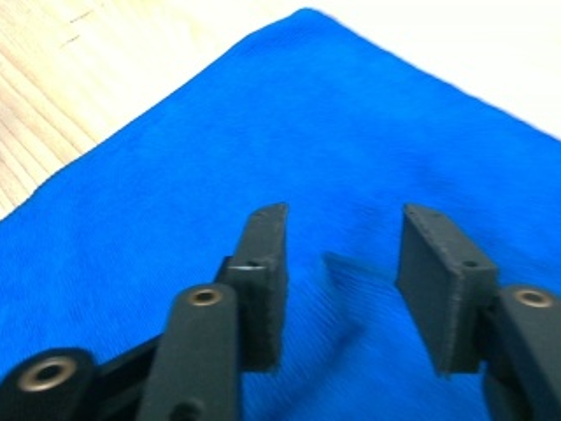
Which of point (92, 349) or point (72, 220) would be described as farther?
point (72, 220)

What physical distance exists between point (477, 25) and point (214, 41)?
0.571 ft

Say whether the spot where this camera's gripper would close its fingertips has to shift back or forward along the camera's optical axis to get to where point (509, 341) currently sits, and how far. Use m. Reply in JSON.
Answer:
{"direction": "back", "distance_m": 0.053}

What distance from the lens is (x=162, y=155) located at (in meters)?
0.220

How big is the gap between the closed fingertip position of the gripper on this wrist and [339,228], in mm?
69

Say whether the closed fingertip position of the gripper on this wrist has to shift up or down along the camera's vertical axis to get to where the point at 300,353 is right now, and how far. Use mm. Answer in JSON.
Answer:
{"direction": "down", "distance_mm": 52}

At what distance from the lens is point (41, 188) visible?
22.2 cm

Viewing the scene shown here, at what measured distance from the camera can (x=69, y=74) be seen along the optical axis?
0.270 meters

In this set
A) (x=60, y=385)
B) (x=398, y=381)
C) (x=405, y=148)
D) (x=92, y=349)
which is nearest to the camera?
(x=60, y=385)

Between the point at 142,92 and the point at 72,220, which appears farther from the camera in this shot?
the point at 142,92

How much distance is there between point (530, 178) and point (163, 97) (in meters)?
0.213

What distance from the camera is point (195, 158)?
0.214 m

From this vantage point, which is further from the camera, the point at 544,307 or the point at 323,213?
the point at 323,213

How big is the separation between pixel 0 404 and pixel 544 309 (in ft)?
0.262

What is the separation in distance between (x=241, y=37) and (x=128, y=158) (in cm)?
11.3

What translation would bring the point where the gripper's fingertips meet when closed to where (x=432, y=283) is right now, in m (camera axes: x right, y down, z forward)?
(0.015, 0.009, -0.032)

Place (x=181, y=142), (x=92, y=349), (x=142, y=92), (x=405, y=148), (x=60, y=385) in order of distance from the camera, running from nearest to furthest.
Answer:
(x=60, y=385) → (x=92, y=349) → (x=405, y=148) → (x=181, y=142) → (x=142, y=92)

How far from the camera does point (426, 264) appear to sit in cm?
8.2

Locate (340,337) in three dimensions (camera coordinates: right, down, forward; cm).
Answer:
(2.5, 5.2, 15.6)

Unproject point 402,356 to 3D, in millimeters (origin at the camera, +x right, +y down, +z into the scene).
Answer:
(49, 59, 148)

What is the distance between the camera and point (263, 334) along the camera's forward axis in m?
0.076

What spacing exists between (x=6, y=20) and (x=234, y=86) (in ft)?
0.704

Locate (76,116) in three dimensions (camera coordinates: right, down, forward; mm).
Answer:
(-127, -59, 249)

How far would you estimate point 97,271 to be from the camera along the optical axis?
189mm

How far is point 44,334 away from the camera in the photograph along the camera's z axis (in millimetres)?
178

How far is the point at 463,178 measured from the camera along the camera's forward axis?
182 millimetres

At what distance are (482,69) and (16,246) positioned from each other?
10.80 inches
